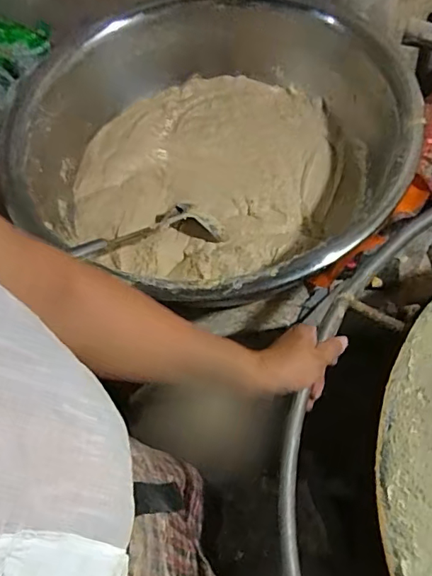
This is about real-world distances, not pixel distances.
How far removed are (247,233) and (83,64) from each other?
448 millimetres

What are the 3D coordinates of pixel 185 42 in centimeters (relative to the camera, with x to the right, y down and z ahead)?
(-4.9, -44.0, 99.0)

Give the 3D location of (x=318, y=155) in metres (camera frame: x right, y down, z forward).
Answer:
(0.181, -0.221, 0.892)

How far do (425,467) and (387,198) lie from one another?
339 mm

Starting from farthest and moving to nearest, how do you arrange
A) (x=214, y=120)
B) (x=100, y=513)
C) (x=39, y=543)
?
(x=214, y=120), (x=100, y=513), (x=39, y=543)

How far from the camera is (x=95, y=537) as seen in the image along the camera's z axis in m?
0.24

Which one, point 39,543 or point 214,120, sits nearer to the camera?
point 39,543

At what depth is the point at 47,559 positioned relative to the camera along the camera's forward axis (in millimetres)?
218

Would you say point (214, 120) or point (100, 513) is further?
point (214, 120)

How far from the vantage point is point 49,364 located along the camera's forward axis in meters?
0.26

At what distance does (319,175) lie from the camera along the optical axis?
0.87m

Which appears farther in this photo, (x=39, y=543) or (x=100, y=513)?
(x=100, y=513)

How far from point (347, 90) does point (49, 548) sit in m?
0.85

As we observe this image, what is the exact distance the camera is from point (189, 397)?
52.30 inches

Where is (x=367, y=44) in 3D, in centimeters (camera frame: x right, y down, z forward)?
(24.3, -37.3, 82.4)

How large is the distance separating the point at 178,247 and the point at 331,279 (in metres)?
0.25

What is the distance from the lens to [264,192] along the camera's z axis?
0.85 meters

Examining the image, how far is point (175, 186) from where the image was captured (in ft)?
2.95

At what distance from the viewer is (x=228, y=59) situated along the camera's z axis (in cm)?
99.1

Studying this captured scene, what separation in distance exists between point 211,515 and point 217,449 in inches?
6.46

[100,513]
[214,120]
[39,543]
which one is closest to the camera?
[39,543]

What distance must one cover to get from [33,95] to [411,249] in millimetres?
659

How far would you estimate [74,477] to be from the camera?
242 millimetres
